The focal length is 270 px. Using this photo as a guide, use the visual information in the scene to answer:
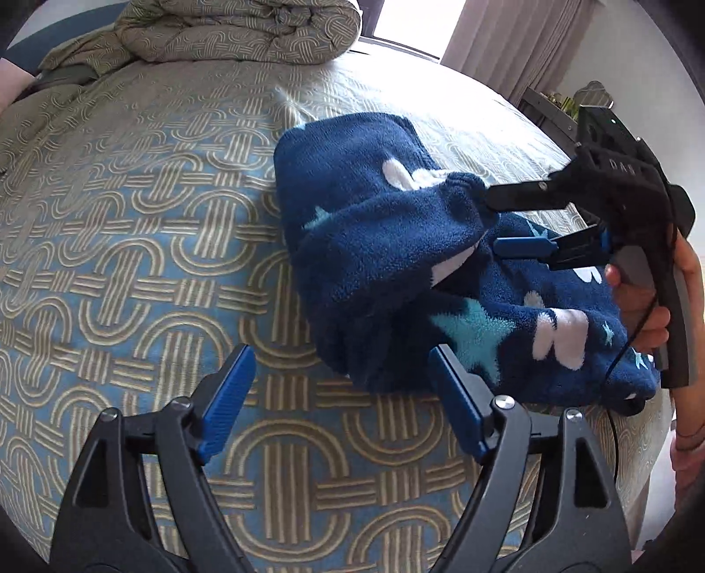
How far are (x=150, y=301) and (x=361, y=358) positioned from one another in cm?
13.1

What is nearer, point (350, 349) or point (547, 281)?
point (350, 349)

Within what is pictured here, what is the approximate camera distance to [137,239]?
158 mm

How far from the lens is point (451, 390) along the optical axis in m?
0.088

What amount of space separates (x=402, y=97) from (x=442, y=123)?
10.8 cm

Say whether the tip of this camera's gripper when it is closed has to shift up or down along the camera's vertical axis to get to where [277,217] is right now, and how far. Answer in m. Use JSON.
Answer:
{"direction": "up", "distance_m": 0.082}

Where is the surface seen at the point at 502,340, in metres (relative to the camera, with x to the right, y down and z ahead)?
(0.089, 0.033, 0.130)

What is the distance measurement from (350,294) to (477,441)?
0.250 ft

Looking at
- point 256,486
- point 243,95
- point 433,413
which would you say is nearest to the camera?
point 256,486

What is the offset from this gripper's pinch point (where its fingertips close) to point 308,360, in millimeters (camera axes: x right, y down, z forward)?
(-18, 10, 16)

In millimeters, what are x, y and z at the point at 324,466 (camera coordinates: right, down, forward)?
(-9, 95, 116)

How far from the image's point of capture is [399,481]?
11.6cm

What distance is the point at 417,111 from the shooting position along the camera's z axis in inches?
15.85

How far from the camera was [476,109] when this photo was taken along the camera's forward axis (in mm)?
556

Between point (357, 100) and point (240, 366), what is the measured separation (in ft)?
1.423

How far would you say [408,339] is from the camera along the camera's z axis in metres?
0.130

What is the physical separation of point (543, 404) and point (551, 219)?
29.1 centimetres

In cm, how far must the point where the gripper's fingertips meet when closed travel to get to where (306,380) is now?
2.9

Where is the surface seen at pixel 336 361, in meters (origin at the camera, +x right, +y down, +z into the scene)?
(-0.002, 0.039, 0.130)

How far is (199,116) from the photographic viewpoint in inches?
10.91

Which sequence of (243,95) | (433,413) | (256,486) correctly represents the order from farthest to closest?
(243,95) > (433,413) > (256,486)

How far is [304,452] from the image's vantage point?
119 mm

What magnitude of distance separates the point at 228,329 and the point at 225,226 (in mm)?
80

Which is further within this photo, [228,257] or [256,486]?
[228,257]

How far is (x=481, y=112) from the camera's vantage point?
55.6cm

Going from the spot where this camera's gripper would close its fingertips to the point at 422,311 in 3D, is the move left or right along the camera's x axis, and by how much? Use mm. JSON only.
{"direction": "right", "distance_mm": 40}
